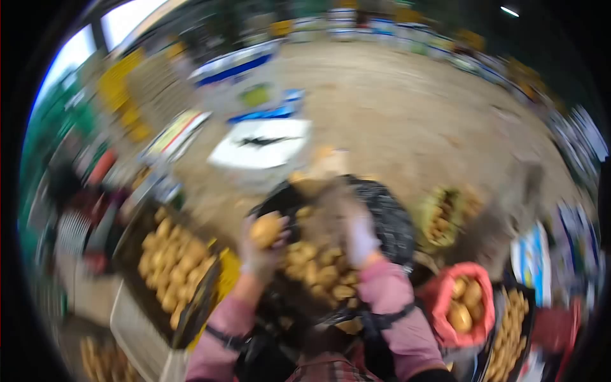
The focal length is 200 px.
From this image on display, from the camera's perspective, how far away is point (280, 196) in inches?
41.48

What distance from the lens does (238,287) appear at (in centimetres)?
33.1

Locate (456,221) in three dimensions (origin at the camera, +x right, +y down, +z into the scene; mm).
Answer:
(660, 70, 730)

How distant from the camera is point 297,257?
2.851 feet

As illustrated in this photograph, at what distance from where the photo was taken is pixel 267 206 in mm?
1058

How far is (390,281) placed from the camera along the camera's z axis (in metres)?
0.311

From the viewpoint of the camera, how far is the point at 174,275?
0.612 meters

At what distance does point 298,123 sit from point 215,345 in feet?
3.240

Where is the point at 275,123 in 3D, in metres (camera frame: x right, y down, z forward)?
(-0.209, -0.442, 0.970)

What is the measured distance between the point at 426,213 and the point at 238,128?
1.076 meters

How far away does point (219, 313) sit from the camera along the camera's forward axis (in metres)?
0.306

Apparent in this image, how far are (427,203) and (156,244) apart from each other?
1.302 m

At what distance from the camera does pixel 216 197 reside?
48.61 inches

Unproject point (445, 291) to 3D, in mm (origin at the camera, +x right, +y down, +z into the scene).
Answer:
(379, 249, 433)

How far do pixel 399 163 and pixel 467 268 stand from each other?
0.942 meters

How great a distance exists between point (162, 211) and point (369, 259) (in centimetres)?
91.0

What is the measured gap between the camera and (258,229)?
385 mm

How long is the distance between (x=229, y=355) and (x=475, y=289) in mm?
746
